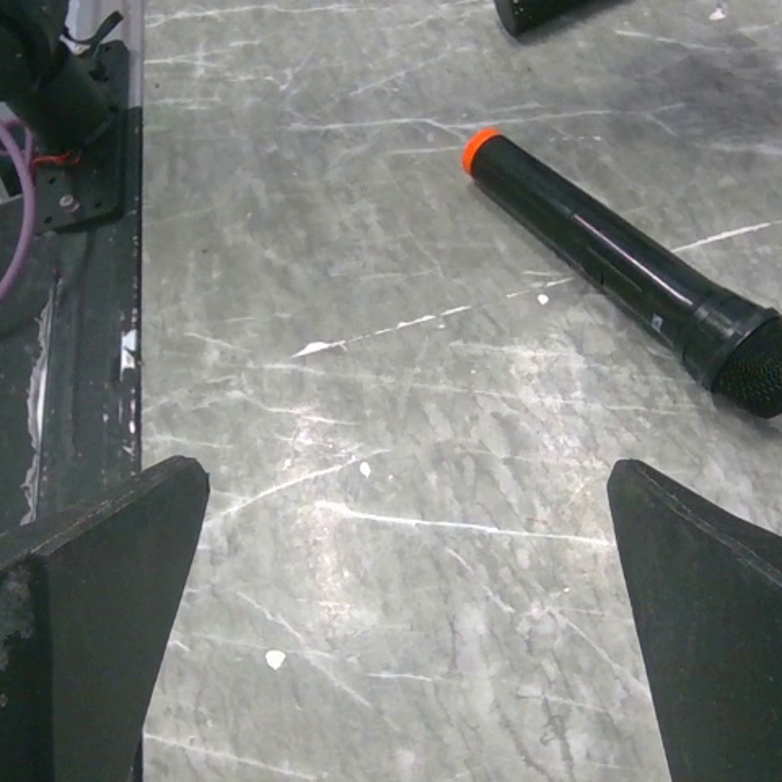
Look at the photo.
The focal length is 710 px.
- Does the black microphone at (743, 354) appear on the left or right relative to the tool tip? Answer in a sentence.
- The answer is right.
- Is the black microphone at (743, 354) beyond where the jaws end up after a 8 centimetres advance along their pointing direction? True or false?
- True
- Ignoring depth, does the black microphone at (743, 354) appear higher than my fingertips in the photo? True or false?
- True.
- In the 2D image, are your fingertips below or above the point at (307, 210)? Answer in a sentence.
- In the 2D image, the fingertips are below the point at (307, 210).
